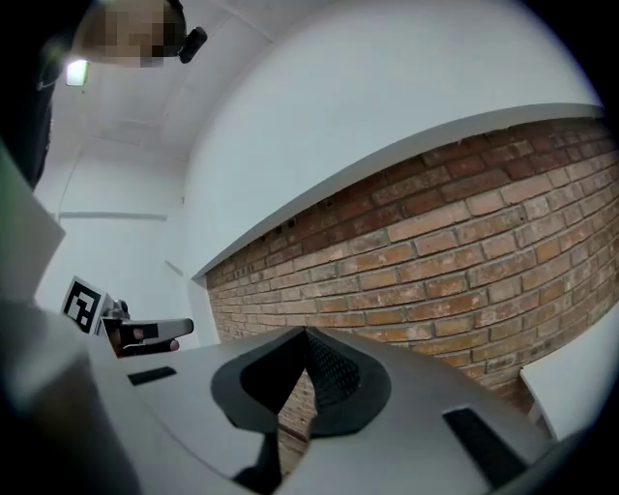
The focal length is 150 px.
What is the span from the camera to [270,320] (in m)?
0.69

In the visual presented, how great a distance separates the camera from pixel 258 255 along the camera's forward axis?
0.72 m

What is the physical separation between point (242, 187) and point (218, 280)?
2.802 feet

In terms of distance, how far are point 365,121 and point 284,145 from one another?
0.25m

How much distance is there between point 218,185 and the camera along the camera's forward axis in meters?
0.67

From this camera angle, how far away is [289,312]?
0.61m

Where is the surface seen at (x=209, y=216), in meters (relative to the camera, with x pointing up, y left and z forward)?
(0.202, 0.574, 0.741)

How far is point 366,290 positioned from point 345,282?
0.07 m

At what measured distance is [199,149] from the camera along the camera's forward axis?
984 millimetres

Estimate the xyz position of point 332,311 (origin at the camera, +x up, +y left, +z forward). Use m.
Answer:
(-0.215, -0.083, 0.492)

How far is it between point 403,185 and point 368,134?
179 mm

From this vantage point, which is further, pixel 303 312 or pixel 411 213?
pixel 303 312

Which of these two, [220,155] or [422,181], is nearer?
[422,181]

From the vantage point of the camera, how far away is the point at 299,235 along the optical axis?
56.9cm

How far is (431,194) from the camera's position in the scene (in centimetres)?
31.1

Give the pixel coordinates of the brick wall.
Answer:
[455,251]

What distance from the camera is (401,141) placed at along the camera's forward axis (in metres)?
0.24

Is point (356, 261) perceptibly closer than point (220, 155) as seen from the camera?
Yes
